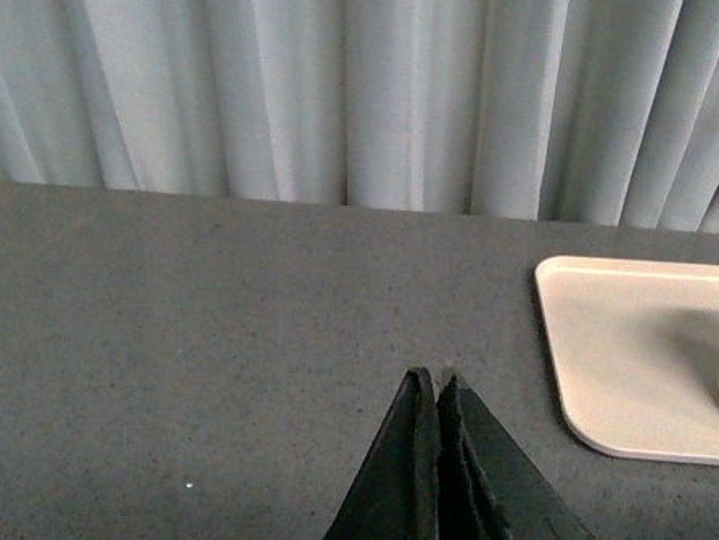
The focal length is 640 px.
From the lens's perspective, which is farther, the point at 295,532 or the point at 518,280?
the point at 518,280

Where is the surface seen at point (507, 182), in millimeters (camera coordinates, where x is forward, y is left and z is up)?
(648, -150, 89)

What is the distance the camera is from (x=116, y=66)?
1.997ft

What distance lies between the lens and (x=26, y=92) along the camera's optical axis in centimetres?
66.6

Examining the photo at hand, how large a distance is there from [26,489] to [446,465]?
1.207ft

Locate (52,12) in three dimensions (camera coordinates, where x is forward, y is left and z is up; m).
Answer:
(0.614, 0.296, 0.249)

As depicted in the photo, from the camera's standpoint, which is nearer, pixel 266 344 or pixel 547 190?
pixel 266 344

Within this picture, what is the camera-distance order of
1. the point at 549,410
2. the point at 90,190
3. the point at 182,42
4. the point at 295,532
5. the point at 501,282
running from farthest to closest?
the point at 90,190
the point at 182,42
the point at 501,282
the point at 549,410
the point at 295,532

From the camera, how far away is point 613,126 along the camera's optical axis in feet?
1.942

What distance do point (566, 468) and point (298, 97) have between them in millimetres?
433

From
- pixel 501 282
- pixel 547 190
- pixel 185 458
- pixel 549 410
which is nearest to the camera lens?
pixel 185 458

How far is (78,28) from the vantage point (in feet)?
1.921

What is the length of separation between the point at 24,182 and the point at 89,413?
1.386ft

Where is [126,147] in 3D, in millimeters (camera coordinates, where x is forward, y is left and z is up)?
(661, 240, 127)

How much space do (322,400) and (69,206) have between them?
412 millimetres

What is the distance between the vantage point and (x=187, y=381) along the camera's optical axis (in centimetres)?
45.2

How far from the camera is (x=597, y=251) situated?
2.026ft

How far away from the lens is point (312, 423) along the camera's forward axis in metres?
0.420

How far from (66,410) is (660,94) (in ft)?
1.791

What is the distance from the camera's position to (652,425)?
16.48 inches

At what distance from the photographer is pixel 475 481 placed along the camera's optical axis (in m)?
0.074

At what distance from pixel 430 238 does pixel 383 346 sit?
182 mm
